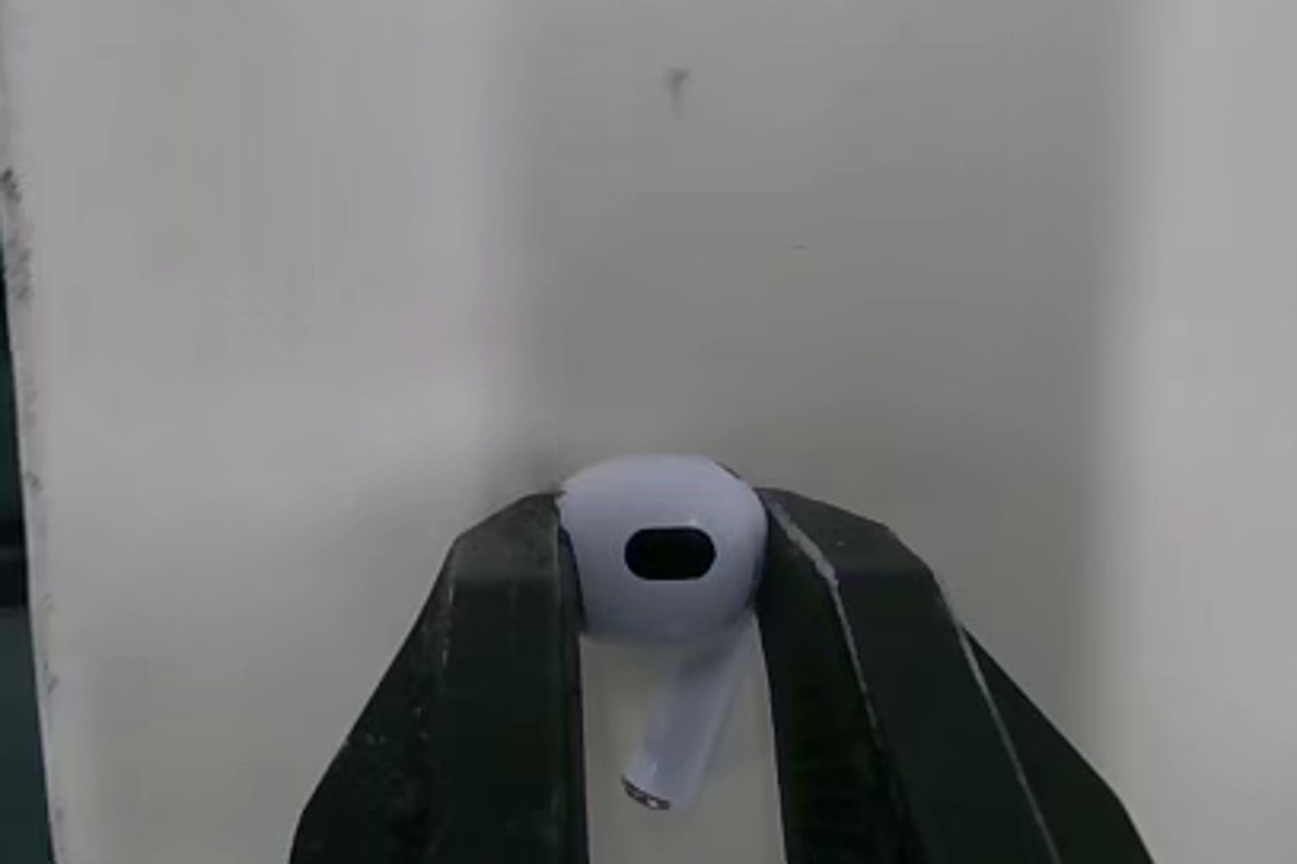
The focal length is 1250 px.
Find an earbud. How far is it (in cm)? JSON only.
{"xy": [667, 530], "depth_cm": 9.6}
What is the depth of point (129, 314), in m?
0.100
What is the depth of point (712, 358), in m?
0.102
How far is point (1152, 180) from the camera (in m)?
0.101
